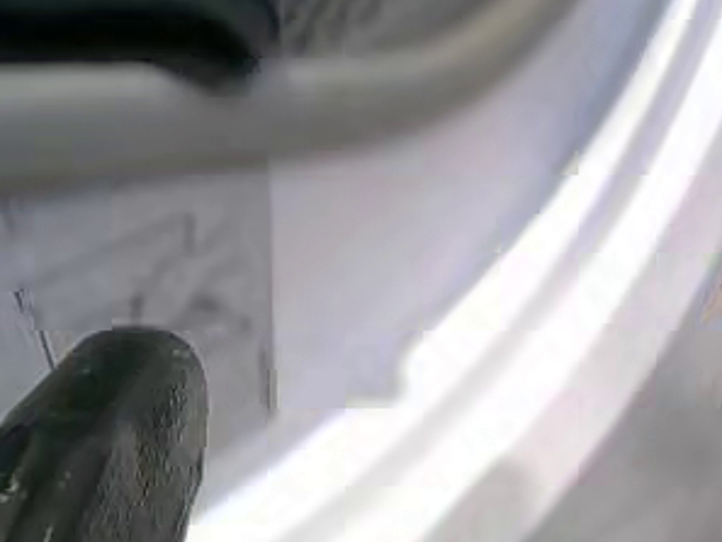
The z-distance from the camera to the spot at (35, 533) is 7 centimetres.
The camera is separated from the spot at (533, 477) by 21 centimetres.
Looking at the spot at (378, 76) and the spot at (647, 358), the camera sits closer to the spot at (378, 76).
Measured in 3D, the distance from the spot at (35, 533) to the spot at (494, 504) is 15 centimetres.
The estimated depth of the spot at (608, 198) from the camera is 23 centimetres.
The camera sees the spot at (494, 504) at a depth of 21 centimetres.
